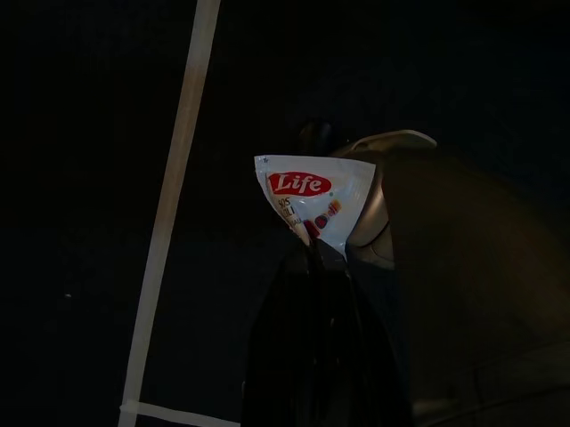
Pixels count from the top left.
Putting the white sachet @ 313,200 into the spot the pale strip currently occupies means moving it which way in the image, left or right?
left
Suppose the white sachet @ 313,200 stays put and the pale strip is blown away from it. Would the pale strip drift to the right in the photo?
no
